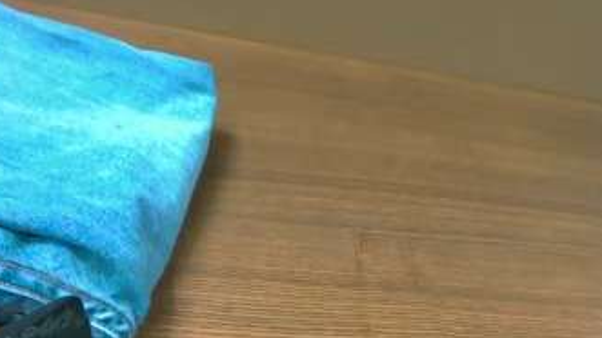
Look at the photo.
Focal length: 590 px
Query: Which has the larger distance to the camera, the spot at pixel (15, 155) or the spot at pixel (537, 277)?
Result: The spot at pixel (537, 277) is further.
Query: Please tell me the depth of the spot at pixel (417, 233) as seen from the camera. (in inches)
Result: I'd estimate 15.8in.
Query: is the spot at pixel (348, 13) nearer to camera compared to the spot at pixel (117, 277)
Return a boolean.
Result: False
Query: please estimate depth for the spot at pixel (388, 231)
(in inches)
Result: Its depth is about 15.6in.
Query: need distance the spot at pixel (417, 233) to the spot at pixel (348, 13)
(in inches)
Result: My estimate is 10.9in.
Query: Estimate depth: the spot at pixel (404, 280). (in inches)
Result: It's about 14.2in away.
